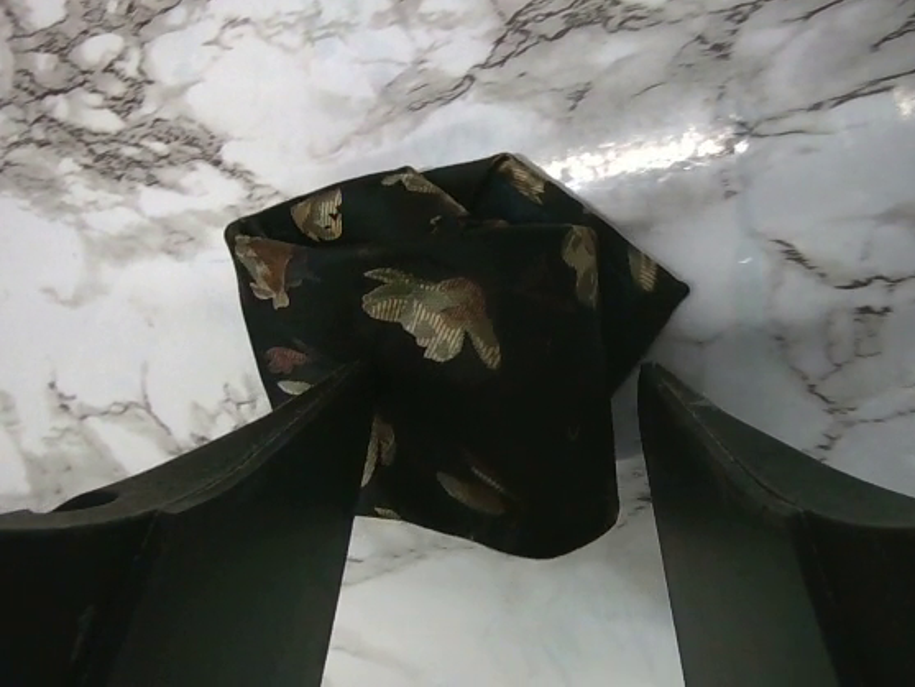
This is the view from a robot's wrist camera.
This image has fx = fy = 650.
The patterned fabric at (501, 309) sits 2 centimetres from the gripper's fingertips.
